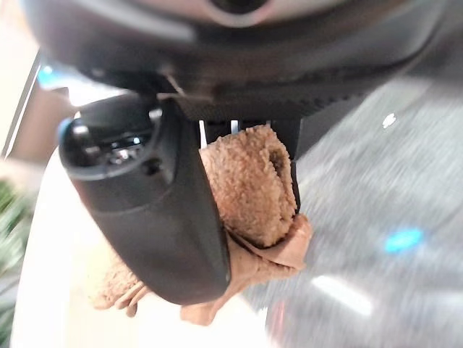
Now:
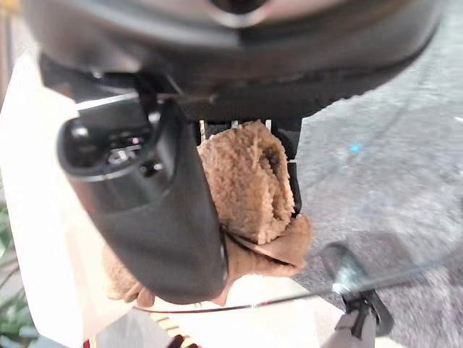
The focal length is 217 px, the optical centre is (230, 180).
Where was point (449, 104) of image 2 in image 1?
out of view
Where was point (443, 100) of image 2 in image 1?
out of view
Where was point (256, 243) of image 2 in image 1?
moved
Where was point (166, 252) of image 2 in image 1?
on the gripper
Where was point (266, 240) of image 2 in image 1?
moved
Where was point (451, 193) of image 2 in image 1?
out of view
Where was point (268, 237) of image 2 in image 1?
moved
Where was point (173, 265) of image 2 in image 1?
on the gripper
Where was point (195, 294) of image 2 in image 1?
on the gripper
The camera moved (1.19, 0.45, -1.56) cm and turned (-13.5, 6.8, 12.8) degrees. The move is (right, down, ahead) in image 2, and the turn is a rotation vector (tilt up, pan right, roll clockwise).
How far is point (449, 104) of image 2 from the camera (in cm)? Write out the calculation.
Match in image 1: out of view, so can't triangulate
Depth by eye ≈ 35.8 cm
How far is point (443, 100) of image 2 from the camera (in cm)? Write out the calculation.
Match in image 1: out of view, so can't triangulate
Depth by eye ≈ 36.2 cm
